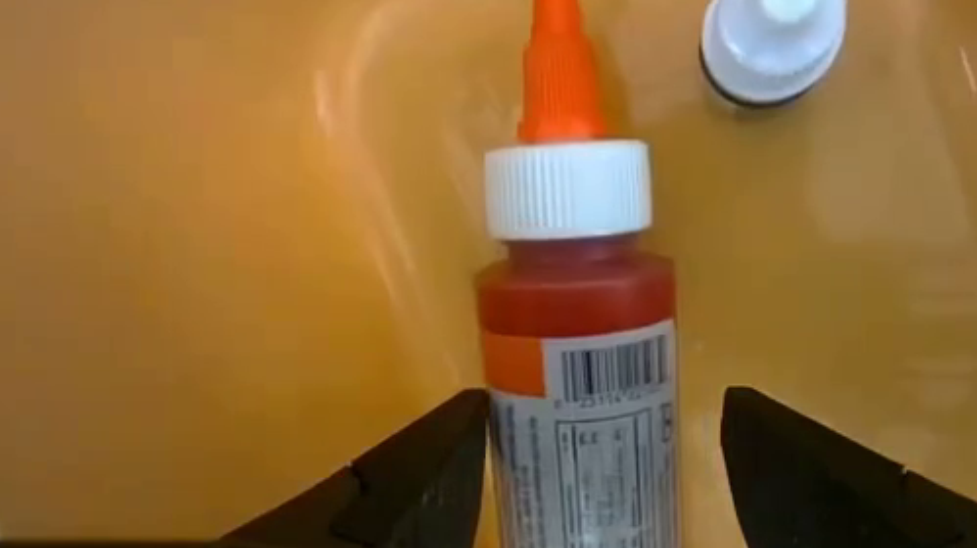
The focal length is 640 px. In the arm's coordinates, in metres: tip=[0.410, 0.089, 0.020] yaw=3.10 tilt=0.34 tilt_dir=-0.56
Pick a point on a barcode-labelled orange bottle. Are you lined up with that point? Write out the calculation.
Barcode-labelled orange bottle: at (574, 368)
Spot straight below the gripper: (612, 415)
Offset right in the image: about -0.004 m
Offset up in the image: about 0.012 m
Image right, in the arm's axes = (cos(yaw), sin(yaw)) = (cos(3.10), sin(3.10)) = (-0.999, 0.042)
Image up, in the arm's axes = (-sin(yaw), cos(yaw)) = (-0.042, -0.999)
Move = offset right * image right + offset up * image up = -0.004 * (-0.999, 0.042) + 0.012 * (-0.042, -0.999) = (0.003, -0.012) m
Target = tip + move = (0.410, 0.089) + (0.003, -0.012) = (0.413, 0.077) m
Length of the move = sqrt(0.003^2 + (-0.012)^2) = 0.012 m
Lined up (within 0.02 m)? 0.012 < 0.02, so yes
